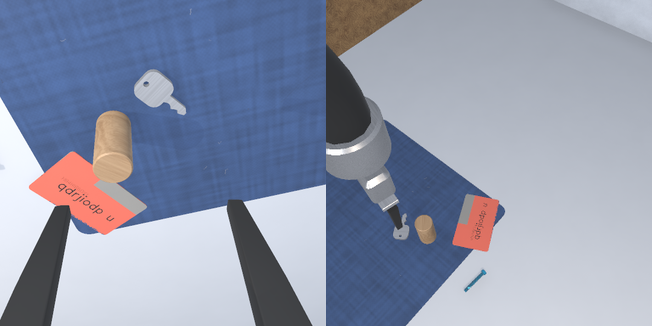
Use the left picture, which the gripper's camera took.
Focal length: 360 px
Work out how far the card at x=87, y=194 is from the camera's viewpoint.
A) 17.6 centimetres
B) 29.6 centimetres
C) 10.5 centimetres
B)
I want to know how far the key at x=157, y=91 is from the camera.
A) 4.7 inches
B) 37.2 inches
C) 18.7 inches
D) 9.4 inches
D)
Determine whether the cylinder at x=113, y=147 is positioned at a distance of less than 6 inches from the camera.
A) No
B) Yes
A)
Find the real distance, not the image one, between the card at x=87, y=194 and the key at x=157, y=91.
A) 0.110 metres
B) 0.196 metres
A)
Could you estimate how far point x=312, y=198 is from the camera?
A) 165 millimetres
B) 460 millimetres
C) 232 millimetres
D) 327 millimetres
D)
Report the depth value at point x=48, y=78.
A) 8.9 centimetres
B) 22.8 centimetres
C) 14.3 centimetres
B)
